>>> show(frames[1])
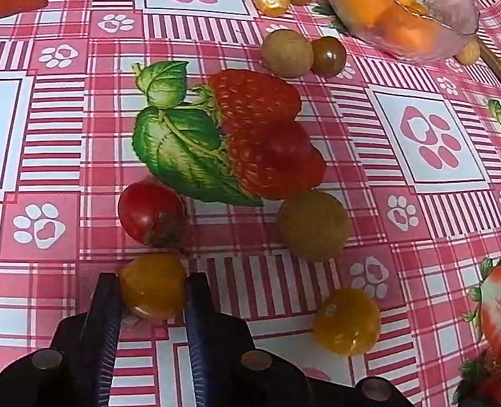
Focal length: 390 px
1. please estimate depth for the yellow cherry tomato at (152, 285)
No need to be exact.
Approx. 109 mm.
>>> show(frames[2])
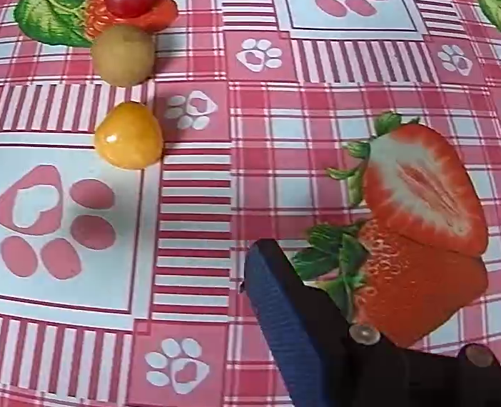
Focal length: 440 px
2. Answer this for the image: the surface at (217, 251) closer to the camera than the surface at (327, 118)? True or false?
True.
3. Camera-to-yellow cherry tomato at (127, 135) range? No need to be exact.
Approx. 140 mm.
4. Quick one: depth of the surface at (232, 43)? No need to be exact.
Approx. 180 mm.
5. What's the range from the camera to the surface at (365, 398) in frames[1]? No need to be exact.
Approx. 72 mm.
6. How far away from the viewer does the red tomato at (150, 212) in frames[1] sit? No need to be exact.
Approx. 122 mm.
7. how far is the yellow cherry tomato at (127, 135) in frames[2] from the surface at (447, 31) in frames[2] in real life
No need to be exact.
Approx. 165 mm.
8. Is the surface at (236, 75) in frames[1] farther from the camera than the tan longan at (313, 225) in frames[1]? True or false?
True.
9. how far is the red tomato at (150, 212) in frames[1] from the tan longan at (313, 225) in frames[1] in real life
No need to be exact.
Approx. 56 mm.
